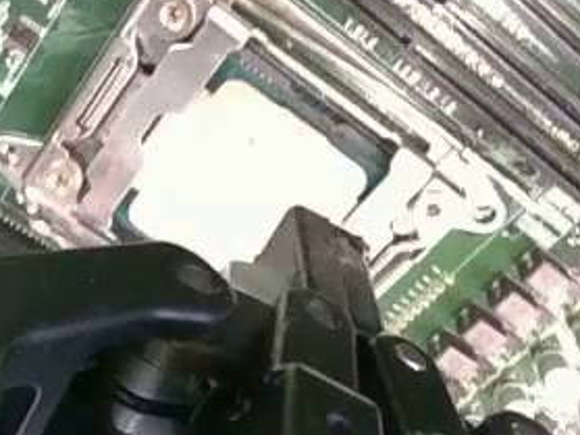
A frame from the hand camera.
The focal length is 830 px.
the socket located at (219, 115) z-depth (m):
0.18
camera depth of point (429, 284) (m):
0.21
